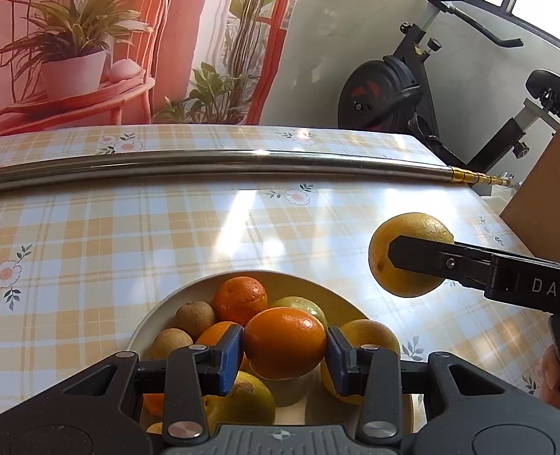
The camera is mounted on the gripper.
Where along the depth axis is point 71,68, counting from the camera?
0.482m
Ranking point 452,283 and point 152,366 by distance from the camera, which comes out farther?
point 452,283
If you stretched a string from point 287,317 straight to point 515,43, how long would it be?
1.335m
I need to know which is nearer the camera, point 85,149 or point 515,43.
point 85,149
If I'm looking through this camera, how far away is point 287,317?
0.131m
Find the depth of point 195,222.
0.320m
